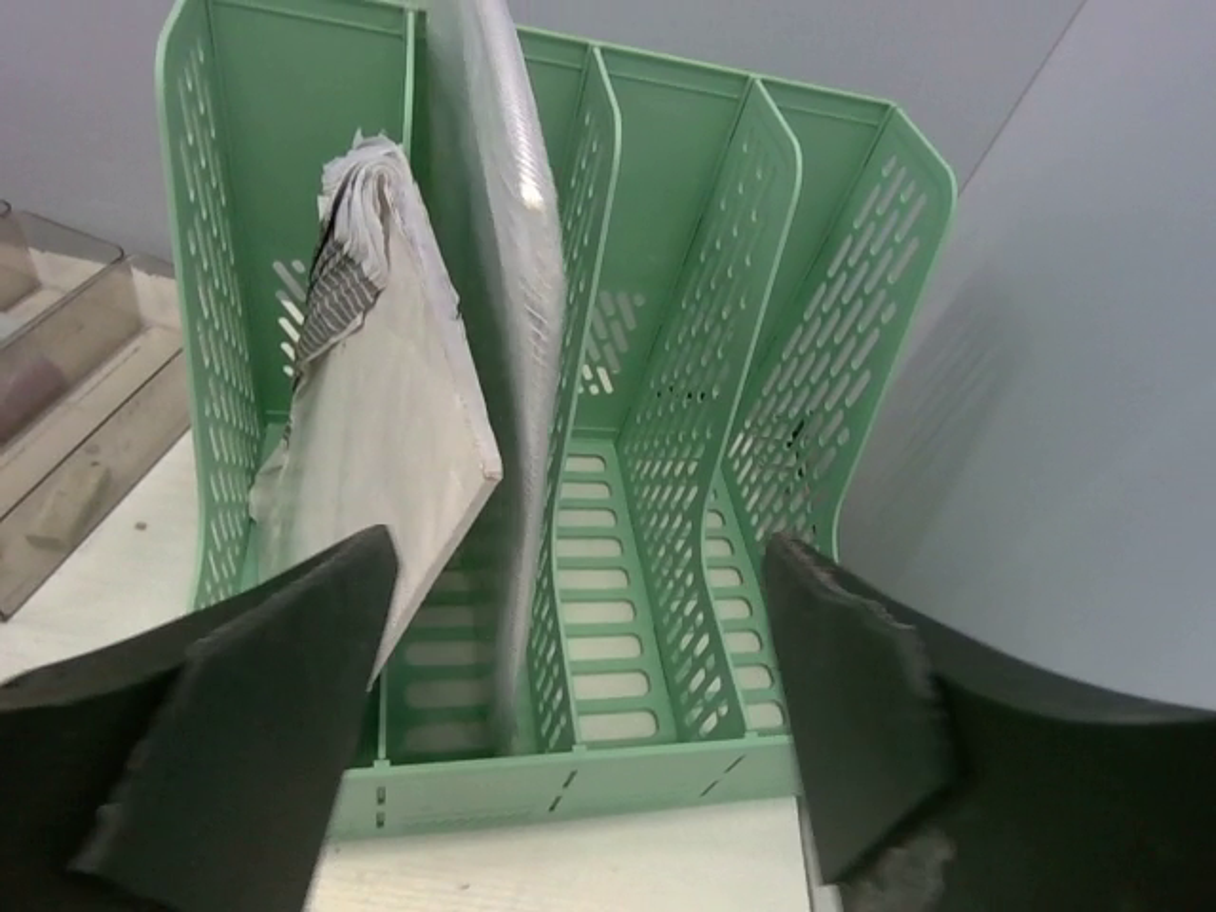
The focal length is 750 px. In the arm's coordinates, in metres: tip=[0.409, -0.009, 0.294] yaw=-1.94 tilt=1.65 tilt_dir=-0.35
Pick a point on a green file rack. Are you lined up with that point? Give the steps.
Green file rack: pixel (760, 285)
Going straight down, the gripper lands at: (456, 902)
Offset right in the picture ≈ 0.087 m
Offset up in the picture ≈ 0.203 m
Picture right, in the arm's axes = (cos(yaw), sin(yaw)) = (cos(-1.94), sin(-1.94)) = (-0.361, -0.933)
Picture up, in the arm's axes = (-sin(yaw), cos(yaw)) = (0.933, -0.361)
Move = offset right × picture right + offset up × picture up = 0.087 × (-0.361, -0.933) + 0.203 × (0.933, -0.361) = (0.158, -0.154) m
Goal = tip + move = (0.409, -0.009) + (0.158, -0.154) = (0.567, -0.163) m
Distance to move = √(0.158² + (-0.154)²) = 0.221 m
Lined up (within 0.02 m)? 0.221 ≥ 0.02, so no
